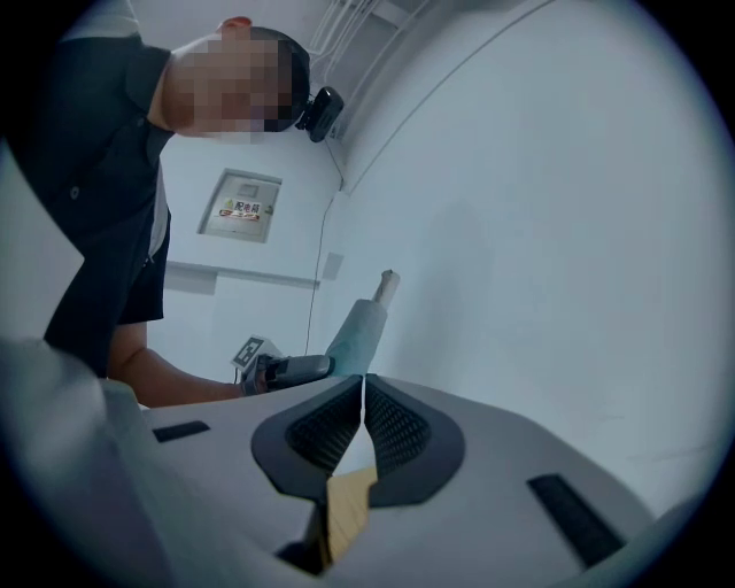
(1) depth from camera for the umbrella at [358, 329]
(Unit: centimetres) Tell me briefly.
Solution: Maybe 23.3 centimeters.
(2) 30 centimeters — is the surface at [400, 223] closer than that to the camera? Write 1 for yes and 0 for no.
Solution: 0
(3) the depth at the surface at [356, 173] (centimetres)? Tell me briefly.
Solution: Approximately 104.7 centimeters.
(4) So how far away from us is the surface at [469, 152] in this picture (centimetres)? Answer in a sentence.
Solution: The camera is 35.3 centimeters from the surface at [469, 152].
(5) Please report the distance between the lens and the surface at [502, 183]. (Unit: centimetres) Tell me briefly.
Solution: Roughly 28.4 centimeters from the viewpoint.
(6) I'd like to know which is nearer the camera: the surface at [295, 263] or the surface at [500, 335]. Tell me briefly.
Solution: The surface at [500, 335], it seems.
